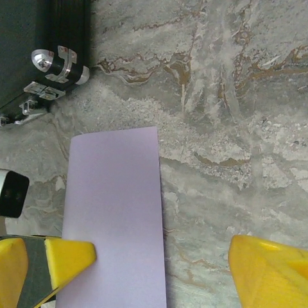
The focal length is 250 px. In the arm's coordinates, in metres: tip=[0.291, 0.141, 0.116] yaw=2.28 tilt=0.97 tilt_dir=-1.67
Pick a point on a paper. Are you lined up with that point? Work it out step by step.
Paper: pixel (115, 212)
Going straight down, the gripper lands at: (237, 228)
Error right in the picture ≈ -0.093 m
Error up in the picture ≈ 0.011 m
Picture right, in the arm's axes = (cos(yaw), sin(yaw)) = (cos(2.28), sin(2.28)) = (-0.651, 0.759)
Picture up, in the arm's axes = (-sin(yaw), cos(yaw)) = (-0.759, -0.651)
Move = error right * picture right + error up * picture up = -0.093 * (-0.651, 0.759) + 0.011 * (-0.759, -0.651) = (0.052, -0.078) m
New position = tip + move = (0.291, 0.141) + (0.052, -0.078) = (0.343, 0.063) m
Distance to move = sqrt(0.052^2 + (-0.078)^2) = 0.094 m
Lined up (within 0.02 m)? 0.094 >= 0.02, so no
